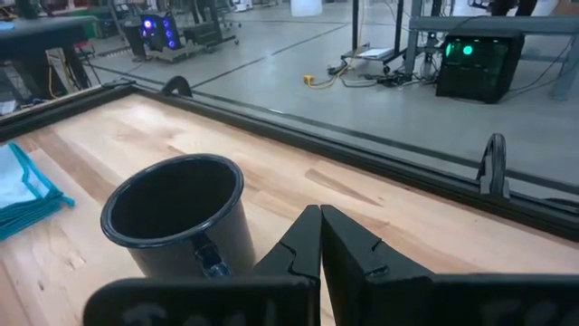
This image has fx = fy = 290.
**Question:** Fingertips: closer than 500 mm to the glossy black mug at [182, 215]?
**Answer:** yes

